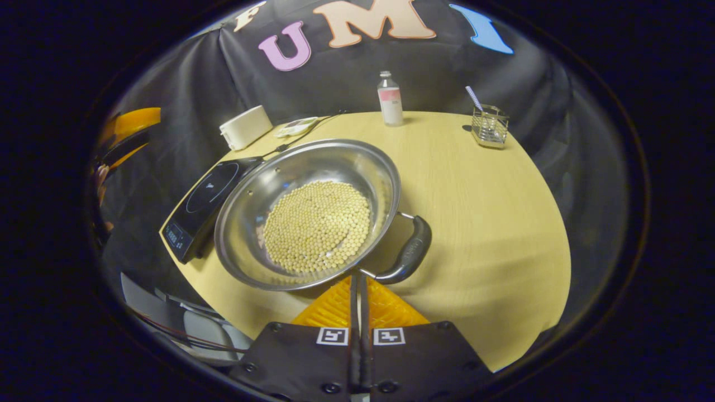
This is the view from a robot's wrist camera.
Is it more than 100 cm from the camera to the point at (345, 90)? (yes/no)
No.
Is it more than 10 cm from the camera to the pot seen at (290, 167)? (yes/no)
Yes.
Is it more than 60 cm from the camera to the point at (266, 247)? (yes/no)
No.
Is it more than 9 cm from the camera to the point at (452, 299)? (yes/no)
Yes.
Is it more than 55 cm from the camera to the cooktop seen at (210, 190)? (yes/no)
No.
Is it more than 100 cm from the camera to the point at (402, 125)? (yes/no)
No.
